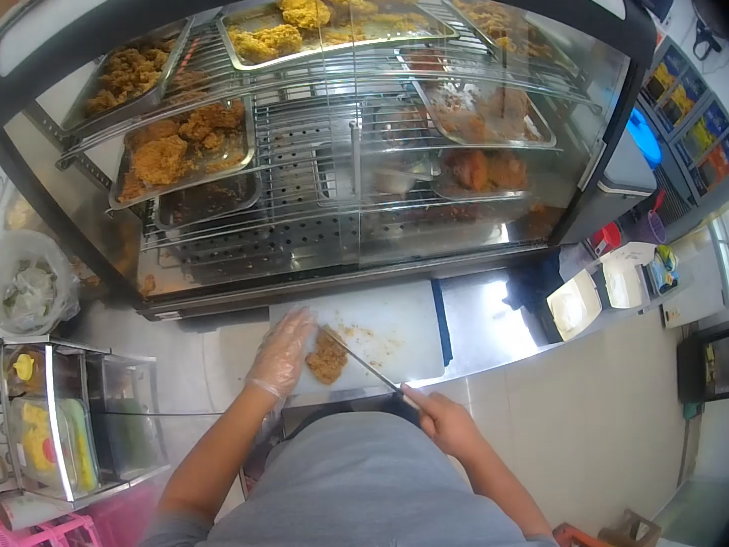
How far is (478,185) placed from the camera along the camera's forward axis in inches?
21.80

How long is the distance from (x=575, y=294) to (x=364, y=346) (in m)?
0.558

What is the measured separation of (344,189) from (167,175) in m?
0.331

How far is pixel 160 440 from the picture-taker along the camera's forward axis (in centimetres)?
69.4

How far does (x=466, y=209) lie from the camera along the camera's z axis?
60.3 centimetres

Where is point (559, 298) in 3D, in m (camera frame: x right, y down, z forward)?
(0.504, 0.059, 0.674)

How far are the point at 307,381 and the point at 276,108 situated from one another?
24.12 inches

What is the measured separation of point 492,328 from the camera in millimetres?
672

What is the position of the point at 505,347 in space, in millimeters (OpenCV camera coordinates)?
(333, 167, 655)

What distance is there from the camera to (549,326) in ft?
2.103

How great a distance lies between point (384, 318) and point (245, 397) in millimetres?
326

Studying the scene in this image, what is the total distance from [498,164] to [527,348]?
41.9 centimetres

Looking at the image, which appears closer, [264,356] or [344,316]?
[264,356]

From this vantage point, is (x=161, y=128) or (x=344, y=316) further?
(x=344, y=316)

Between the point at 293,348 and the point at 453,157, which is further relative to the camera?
the point at 453,157

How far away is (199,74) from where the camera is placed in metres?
0.322

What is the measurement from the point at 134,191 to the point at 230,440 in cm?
41.4

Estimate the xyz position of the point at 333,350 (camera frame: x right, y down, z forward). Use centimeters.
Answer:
(-5.9, 15.0, 59.4)

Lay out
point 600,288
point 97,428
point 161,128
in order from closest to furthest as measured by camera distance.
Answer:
point 161,128 < point 97,428 < point 600,288

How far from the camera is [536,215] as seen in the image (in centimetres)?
61.5

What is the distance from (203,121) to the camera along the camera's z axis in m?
0.402

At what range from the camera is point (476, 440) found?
41.8 cm

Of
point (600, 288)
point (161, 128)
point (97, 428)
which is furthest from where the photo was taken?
point (600, 288)
